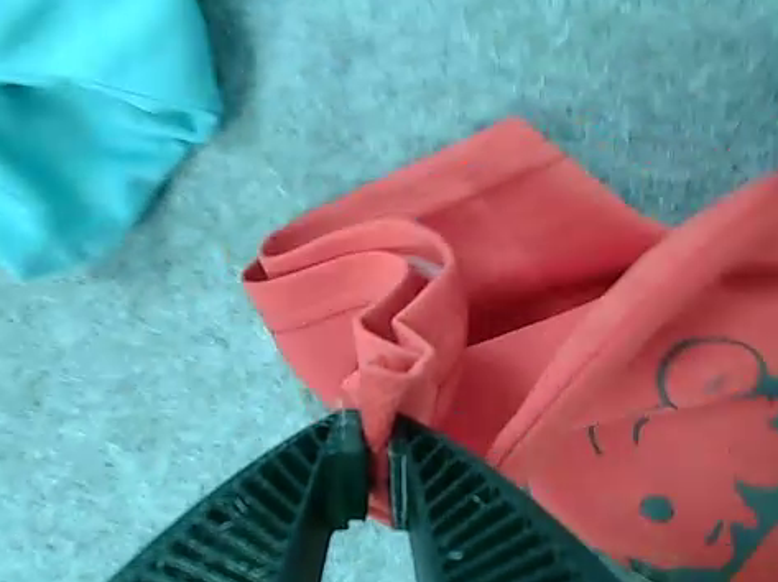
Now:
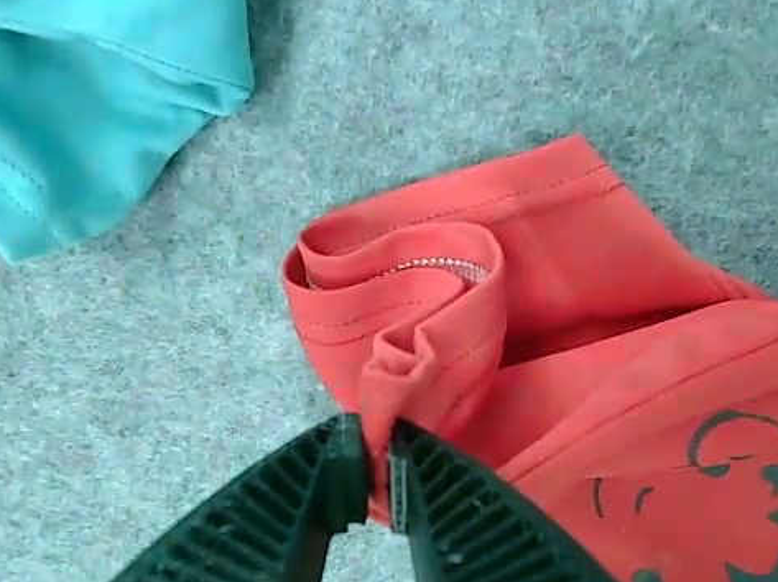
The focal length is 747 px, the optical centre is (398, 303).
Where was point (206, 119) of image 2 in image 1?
[186, 147]
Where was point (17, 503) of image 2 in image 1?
[51, 526]
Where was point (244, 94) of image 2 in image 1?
[213, 118]
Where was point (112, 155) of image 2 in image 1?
[106, 185]
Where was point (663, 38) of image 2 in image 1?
[583, 24]
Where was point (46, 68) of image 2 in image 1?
[44, 114]
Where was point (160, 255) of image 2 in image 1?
[158, 276]
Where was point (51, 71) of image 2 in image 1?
[48, 116]
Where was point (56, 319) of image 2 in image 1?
[72, 346]
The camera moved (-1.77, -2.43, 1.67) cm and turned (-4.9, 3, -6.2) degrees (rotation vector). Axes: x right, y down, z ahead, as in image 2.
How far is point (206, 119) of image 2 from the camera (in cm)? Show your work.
Match in image 1: (186, 147)
Lens distortion: small
Corrected for the turn = (186, 147) rotated by (4.9, -3, 6.2) degrees = (160, 51)
Shift in y = 51 - 119 = -68 px
Pixels from centre = 51 - 303 = -252 px
Depth = (focal length * move down - pixels from centre * move ahead) / shift = (747 * (-2.43) - (-252) * 1.67) / (-68) = (-1815.21 - (-420.84)) / (-68) = -1394.37 / (-68) = 20.5 cm
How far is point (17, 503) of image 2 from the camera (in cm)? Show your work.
Match in image 1: (51, 526)
Lens distortion: small
Corrected for the turn = (51, 526) rotated by (4.9, -3, 6.2) degrees = (-9, 422)
Shift in y = 422 - 503 = -81 px
Pixels from centre = 422 - 303 = 119 px
Depth = (focal length * move down - pixels from centre * move ahead) / shift = (747 * (-2.43) - 119 * 1.67) / (-81) = (-1815.21 - 198.73) / (-81) = -2013.94 / (-81) = 24.9 cm
